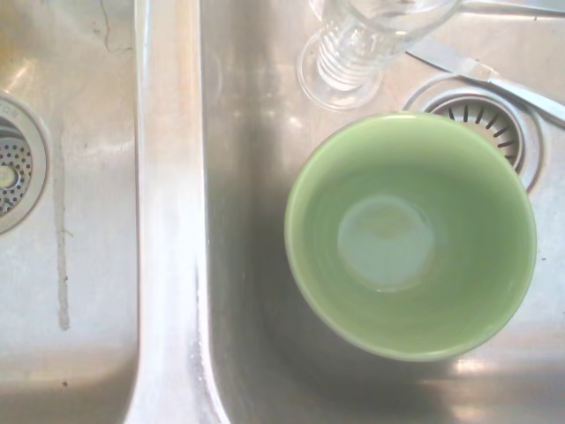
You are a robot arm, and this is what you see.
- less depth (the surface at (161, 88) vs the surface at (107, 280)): surface at (161, 88)
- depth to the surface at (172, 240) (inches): 8.4
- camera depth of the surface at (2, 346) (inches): 15.2
